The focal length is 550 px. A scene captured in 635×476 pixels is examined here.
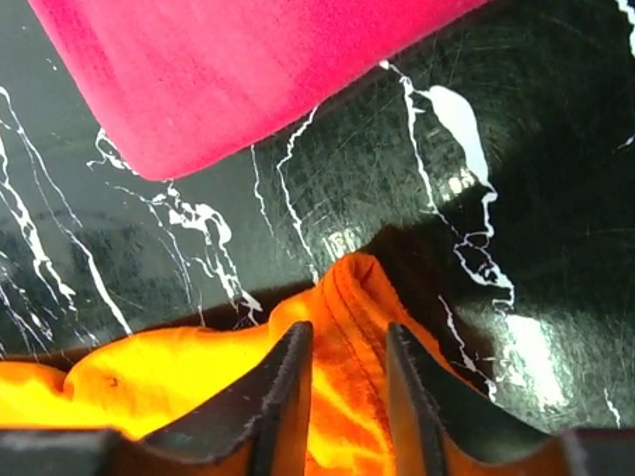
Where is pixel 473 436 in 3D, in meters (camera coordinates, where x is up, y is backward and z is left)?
(-0.026, -0.071, -0.021)

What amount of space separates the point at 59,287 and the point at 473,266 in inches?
9.13

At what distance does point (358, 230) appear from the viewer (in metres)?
0.16

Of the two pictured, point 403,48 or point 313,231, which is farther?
point 313,231

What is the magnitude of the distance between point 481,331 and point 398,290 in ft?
0.09

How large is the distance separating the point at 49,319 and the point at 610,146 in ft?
1.00

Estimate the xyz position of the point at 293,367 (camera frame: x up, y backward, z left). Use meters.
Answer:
(-0.025, -0.107, 0.005)

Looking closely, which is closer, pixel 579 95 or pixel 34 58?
pixel 579 95

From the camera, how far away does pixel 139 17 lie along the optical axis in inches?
5.64

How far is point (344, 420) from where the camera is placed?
16.6 centimetres

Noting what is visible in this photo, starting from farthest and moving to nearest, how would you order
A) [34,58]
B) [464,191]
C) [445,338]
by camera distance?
[34,58] → [445,338] → [464,191]

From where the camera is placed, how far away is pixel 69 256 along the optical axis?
273 millimetres

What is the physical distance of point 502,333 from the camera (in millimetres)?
145

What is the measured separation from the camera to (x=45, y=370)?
33.3 cm

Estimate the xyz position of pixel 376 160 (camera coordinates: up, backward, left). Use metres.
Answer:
(0.021, -0.148, -0.016)

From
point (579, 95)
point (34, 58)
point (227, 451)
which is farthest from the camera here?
point (34, 58)

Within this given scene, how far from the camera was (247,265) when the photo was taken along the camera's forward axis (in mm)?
197

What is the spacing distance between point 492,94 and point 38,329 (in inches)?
12.08

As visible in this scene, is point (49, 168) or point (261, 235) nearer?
point (261, 235)

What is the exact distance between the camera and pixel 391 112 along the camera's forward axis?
139 mm

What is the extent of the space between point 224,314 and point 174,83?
0.325 ft

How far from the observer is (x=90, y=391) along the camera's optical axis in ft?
0.94
